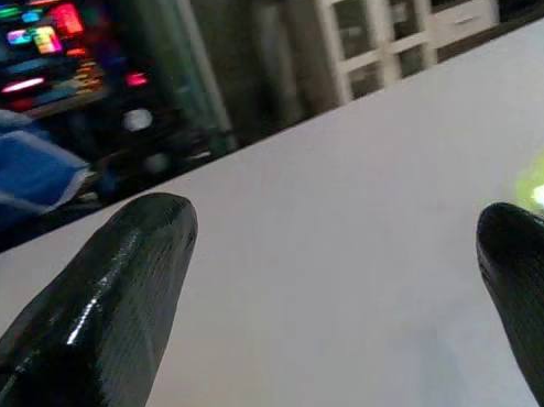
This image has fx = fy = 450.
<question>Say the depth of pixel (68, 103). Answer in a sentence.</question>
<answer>The depth of pixel (68, 103) is 95.2 centimetres.</answer>
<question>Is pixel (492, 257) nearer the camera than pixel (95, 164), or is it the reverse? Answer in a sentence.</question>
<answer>Out of pixel (492, 257) and pixel (95, 164), closest to the camera is pixel (492, 257).</answer>
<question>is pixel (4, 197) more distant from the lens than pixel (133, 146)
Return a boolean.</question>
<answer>False</answer>
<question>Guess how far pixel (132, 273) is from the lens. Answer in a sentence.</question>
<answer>From the look of it, pixel (132, 273) is 7.2 centimetres from the camera.</answer>
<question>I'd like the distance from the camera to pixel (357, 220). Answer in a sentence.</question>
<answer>The range from the camera to pixel (357, 220) is 45.5 centimetres.</answer>
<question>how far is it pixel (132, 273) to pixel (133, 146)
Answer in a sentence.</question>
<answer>Measured point to point, pixel (132, 273) and pixel (133, 146) are 95.4 centimetres apart.</answer>
